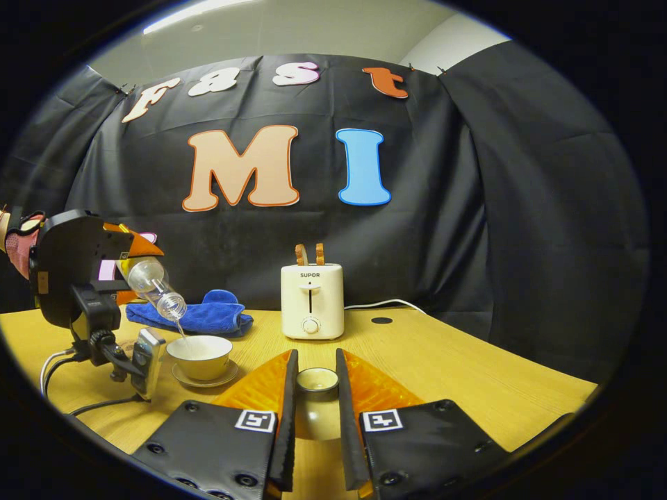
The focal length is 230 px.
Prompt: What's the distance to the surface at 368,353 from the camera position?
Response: The depth of the surface at 368,353 is 34.3 centimeters.

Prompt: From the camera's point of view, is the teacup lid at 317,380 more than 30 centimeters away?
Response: No

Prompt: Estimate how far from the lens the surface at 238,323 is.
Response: The depth of the surface at 238,323 is 41.2 centimeters.

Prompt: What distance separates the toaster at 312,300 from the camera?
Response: In this image, the depth of the toaster at 312,300 is roughly 40.7 centimeters.

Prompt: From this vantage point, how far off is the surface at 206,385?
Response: The depth of the surface at 206,385 is 18.6 centimeters.

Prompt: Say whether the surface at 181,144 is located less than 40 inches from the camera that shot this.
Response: Yes

